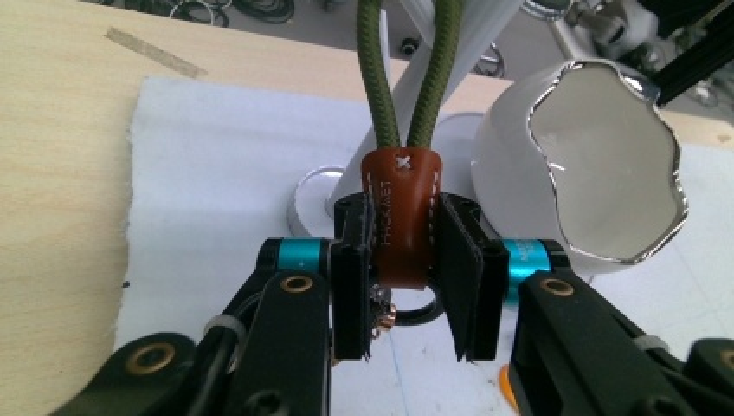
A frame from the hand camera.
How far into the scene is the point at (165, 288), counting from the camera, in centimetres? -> 18.2 cm
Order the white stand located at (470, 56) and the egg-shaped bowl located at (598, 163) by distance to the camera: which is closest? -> the white stand
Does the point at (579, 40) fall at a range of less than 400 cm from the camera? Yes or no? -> yes
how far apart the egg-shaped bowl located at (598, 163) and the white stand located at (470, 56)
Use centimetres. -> 21.9 cm
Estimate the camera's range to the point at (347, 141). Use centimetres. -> 26.9 cm
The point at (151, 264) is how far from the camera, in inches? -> 7.3 in
